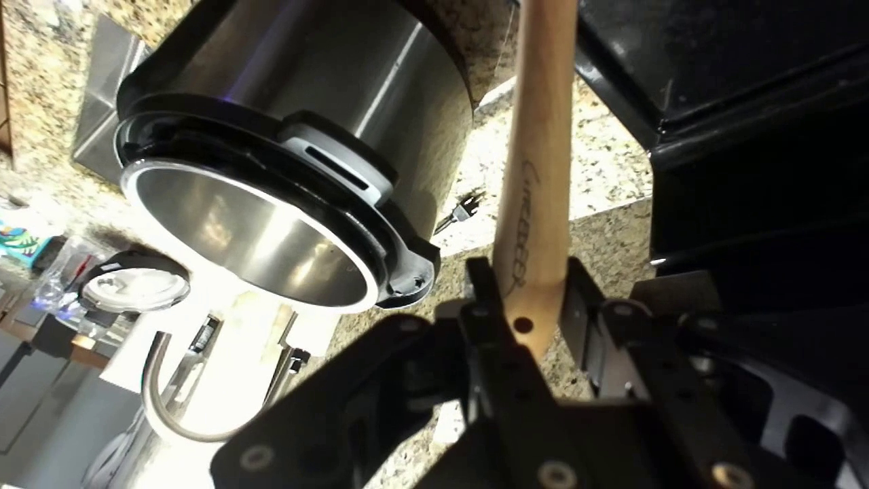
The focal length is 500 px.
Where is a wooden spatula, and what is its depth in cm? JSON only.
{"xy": [540, 163], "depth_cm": 16.0}
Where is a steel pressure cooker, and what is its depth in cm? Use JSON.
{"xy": [381, 74], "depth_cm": 33.7}
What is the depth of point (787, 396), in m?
0.101
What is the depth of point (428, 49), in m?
0.365
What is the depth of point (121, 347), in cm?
136.0
